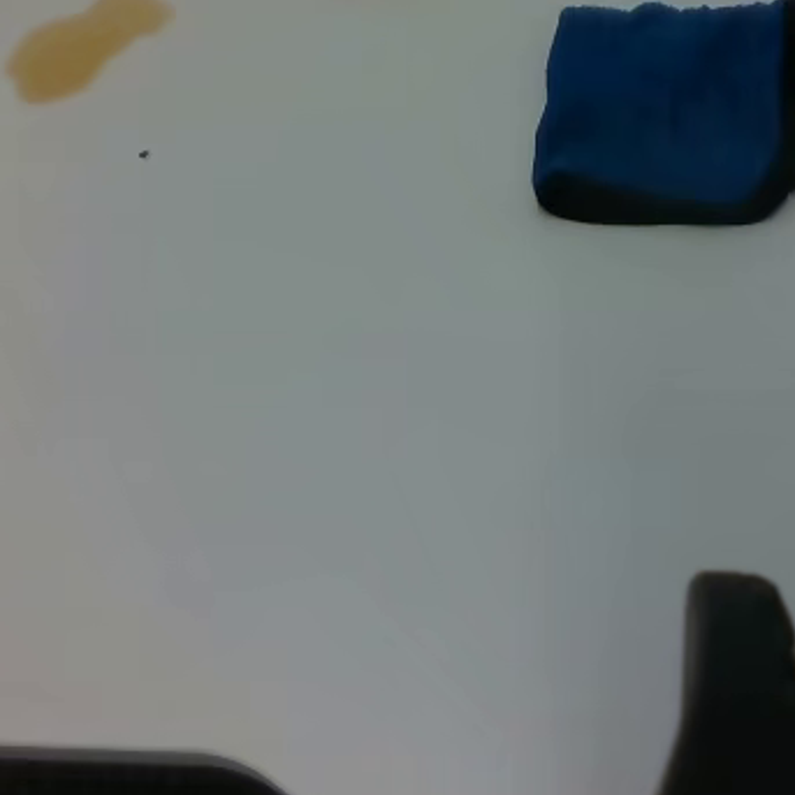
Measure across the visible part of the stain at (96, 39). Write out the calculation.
Actual span ≈ 7.5 cm
Opposite edges: (16, 82), (165, 3)
Span in pixels = √((165 − 16)² + (82 − 3)²) = 169 px
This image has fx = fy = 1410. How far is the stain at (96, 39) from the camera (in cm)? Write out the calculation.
Distance = focal length × actual span / span in pixels = 1410 × 7.5 / 169 = 62.6 cm
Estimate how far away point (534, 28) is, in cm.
62.7
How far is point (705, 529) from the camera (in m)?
0.498
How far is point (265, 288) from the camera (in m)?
0.558
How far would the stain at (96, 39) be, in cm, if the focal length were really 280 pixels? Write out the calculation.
Distance = focal length × actual span / span in pixels = 280 × 7.5 / 169 = 12.4 cm
